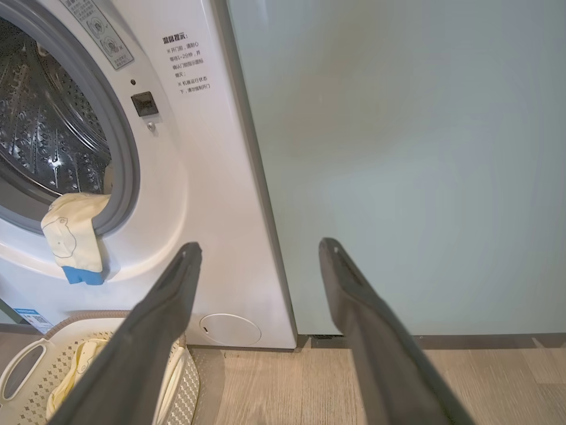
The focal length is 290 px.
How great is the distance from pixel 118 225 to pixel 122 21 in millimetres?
273

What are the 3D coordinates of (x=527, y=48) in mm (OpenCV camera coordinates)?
(187, -126, 225)

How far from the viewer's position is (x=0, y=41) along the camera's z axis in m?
0.331

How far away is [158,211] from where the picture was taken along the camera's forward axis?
37.8 cm

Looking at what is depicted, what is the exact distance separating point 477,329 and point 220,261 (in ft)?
1.314

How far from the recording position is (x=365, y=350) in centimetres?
7.5

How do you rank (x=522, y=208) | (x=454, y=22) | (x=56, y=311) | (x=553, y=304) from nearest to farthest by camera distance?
(x=454, y=22)
(x=522, y=208)
(x=553, y=304)
(x=56, y=311)

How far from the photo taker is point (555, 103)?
0.248 meters

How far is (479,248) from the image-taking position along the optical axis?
35.2 centimetres

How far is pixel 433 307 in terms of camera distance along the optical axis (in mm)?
427

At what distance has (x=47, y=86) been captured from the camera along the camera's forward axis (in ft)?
1.240

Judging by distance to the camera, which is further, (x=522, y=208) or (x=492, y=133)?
(x=522, y=208)

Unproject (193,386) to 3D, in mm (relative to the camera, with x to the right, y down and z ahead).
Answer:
(-152, 295, 476)

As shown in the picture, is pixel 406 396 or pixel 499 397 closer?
pixel 406 396

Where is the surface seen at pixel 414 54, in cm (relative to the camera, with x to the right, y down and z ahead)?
(10.4, -12.5, 23.3)

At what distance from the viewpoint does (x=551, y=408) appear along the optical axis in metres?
0.439

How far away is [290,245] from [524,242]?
0.880 feet

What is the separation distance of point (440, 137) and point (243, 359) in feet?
1.672

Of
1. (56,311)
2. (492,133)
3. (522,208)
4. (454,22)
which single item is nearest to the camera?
(454,22)

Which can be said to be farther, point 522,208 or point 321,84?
point 522,208

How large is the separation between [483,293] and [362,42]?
360 millimetres

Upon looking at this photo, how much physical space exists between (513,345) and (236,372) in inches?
19.66

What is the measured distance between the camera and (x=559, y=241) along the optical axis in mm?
338
